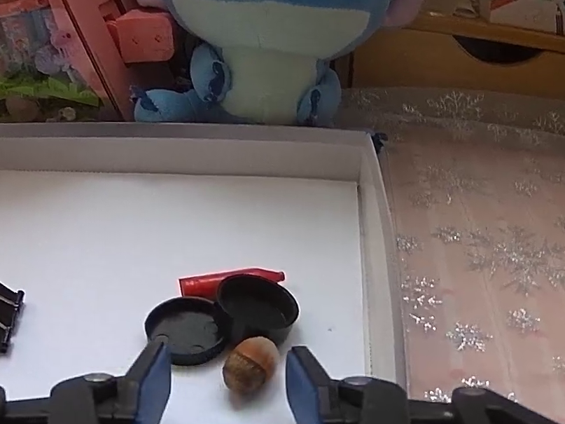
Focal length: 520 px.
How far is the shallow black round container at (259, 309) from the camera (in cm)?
20.9
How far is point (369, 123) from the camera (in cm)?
36.6
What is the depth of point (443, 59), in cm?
36.7
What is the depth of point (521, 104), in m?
0.357
